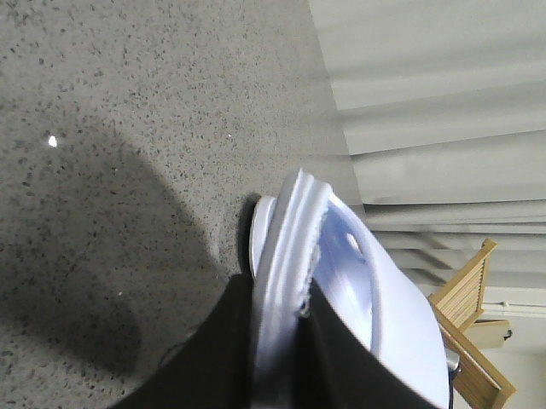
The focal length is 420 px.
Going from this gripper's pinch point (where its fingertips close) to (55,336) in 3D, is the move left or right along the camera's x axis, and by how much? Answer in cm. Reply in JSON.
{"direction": "left", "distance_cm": 9.1}

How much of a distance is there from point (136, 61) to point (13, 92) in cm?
8.0

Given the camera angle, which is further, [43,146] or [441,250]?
[441,250]

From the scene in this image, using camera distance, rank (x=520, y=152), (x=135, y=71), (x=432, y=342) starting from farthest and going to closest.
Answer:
(x=520, y=152) → (x=135, y=71) → (x=432, y=342)

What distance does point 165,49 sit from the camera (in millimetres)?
259

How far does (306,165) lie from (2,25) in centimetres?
41.0

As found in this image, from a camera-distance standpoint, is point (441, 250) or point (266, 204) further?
point (441, 250)

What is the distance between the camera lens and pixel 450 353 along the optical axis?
27.3 centimetres

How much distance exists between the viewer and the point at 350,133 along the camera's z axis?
0.794m

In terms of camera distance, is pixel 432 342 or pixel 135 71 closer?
pixel 432 342

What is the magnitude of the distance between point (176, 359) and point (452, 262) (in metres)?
1.241

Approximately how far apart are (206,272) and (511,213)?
2.841ft

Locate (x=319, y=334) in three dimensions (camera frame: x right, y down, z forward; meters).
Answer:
(0.009, 0.029, 0.084)

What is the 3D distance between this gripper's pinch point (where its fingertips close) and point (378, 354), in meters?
0.037

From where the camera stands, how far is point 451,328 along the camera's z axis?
90.3cm

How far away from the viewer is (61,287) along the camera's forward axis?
18.3 cm

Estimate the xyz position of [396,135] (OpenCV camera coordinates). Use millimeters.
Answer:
(227, -95, 779)

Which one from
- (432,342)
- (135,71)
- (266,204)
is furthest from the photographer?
(266,204)

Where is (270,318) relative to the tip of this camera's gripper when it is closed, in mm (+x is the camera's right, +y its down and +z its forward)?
(0, -4, -24)

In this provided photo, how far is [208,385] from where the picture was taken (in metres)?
0.066

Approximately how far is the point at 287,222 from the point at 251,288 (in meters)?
0.018

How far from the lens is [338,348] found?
79 millimetres

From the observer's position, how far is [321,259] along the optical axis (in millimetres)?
159

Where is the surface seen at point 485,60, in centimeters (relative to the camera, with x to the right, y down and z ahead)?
(30.7, -18.6, 61.8)

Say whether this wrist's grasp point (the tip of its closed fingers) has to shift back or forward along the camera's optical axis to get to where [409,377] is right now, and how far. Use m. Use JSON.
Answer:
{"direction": "forward", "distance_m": 0.023}

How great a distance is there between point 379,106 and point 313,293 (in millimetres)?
676

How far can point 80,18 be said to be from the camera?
0.197 meters
